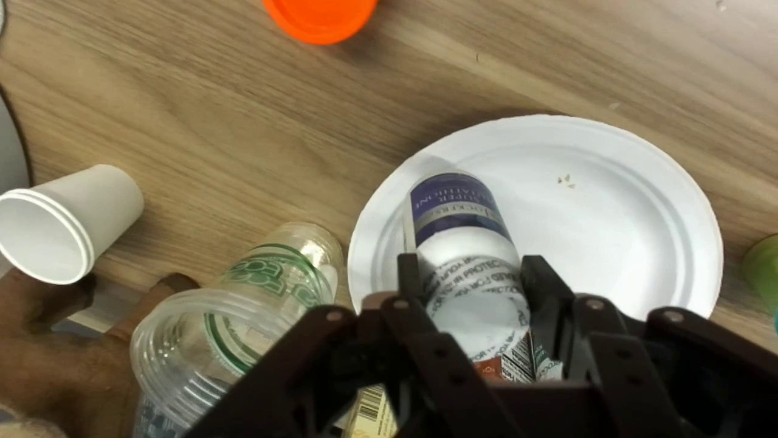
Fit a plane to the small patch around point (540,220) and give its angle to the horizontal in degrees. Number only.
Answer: 0
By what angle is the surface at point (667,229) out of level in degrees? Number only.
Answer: 42
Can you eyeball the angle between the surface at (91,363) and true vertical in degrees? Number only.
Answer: 10
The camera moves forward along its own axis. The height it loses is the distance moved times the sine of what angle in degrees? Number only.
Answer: 60
